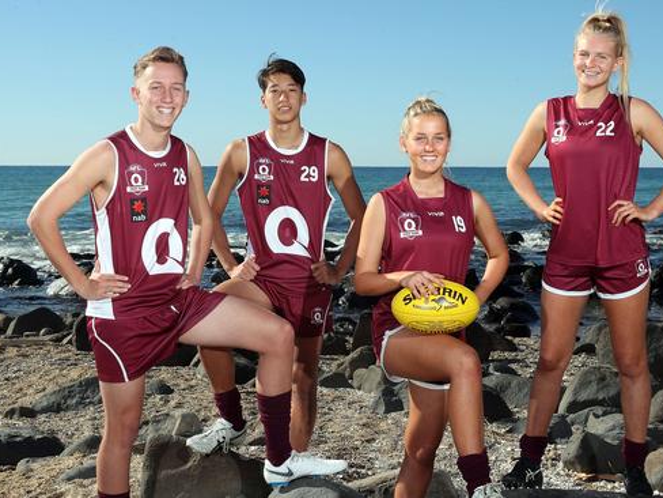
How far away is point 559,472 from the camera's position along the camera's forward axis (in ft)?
22.6

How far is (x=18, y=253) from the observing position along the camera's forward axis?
106 feet

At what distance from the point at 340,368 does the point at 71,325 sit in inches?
285

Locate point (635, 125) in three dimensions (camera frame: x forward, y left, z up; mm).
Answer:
(5475, -1778, 720)

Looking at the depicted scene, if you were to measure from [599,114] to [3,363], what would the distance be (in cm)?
973

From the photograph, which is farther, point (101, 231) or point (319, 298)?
point (319, 298)

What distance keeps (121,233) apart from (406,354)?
5.28 feet

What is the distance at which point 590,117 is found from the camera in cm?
546

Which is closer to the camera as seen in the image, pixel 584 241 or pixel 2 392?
pixel 584 241

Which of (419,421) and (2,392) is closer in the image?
(419,421)

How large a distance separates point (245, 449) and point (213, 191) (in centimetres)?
240

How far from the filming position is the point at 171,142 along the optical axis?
5.16 m

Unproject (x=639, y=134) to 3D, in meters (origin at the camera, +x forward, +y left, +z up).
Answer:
(5.53, -1.82, 0.68)

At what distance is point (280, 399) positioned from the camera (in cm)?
525

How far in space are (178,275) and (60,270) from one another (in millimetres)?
615

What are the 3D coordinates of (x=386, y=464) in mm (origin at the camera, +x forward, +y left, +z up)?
(7271, -424, -1661)

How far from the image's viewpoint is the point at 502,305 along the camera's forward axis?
1877cm

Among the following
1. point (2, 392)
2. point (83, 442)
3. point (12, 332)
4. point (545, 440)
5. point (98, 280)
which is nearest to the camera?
point (98, 280)

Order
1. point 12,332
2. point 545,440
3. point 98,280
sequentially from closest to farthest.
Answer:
point 98,280 < point 545,440 < point 12,332

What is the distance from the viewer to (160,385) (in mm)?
10333

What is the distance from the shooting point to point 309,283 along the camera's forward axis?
5.84m

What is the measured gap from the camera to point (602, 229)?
5447 mm

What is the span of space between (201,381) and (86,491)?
14.7 feet
